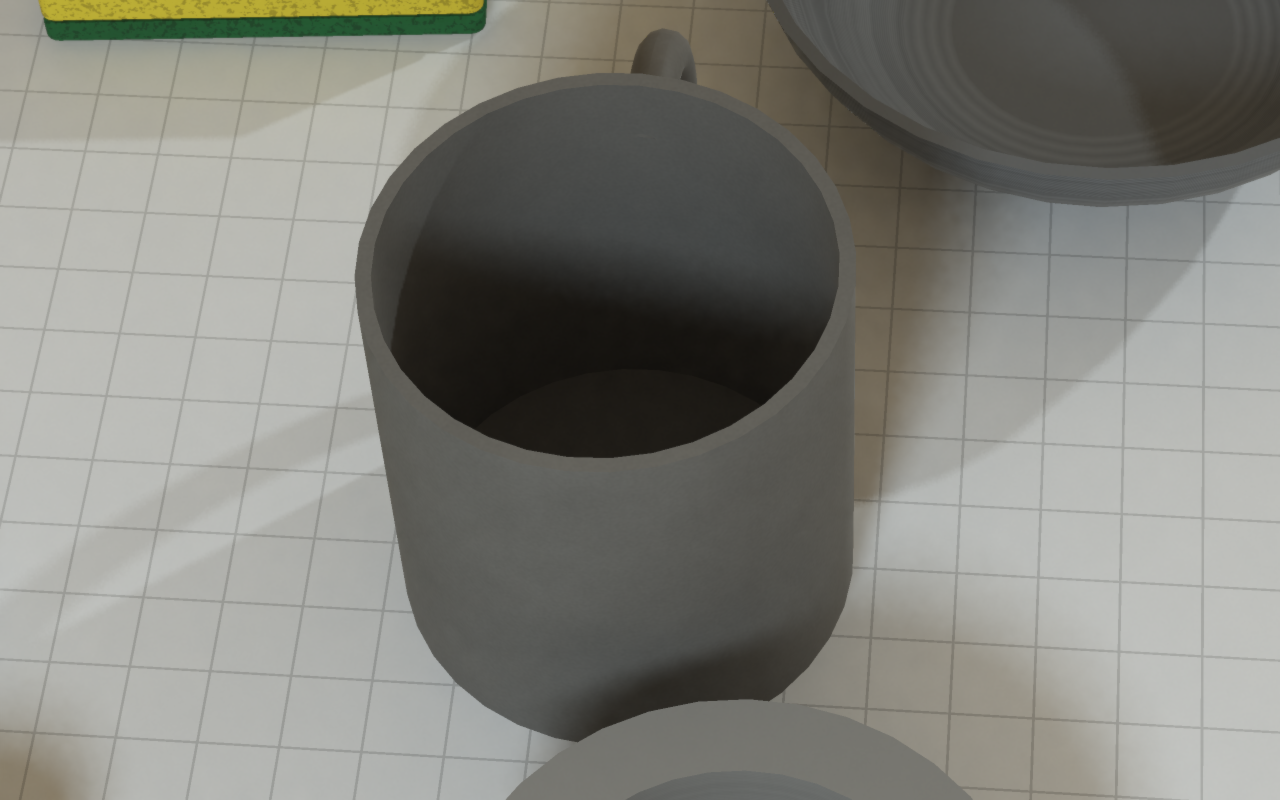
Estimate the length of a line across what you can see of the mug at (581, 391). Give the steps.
Actual size ≈ 8.9 cm
Endpoints: (378, 427), (854, 343)
Size in pixels = √((854 - 378)² + (427 - 343)²) = 483 px
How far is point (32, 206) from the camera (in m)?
0.809
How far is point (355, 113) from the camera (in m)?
0.821
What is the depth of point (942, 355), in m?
0.776
